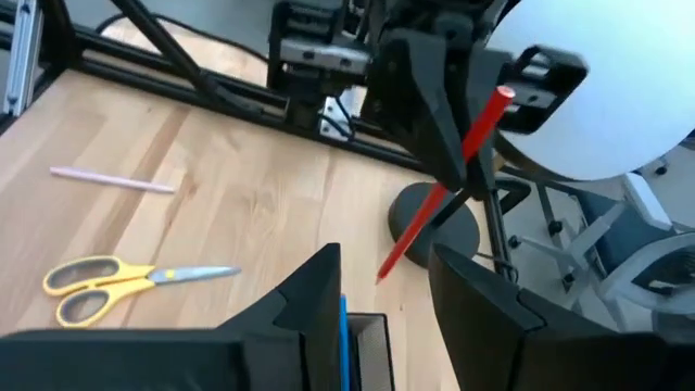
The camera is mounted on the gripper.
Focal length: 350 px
pixel <20, 142> z-depth (centimetres)	44
nearer item, pixel <432, 128> vs pixel <63, 243>	pixel <432, 128>
true distance pixel <432, 128> to pixel <653, 349> (centimetres)	14
shallower of pixel <677, 26> and pixel <653, 349>	pixel <653, 349>
pixel <332, 53> distance from viewpoint (centimetres)	19
camera depth of pixel <543, 146> (centimetres)	32
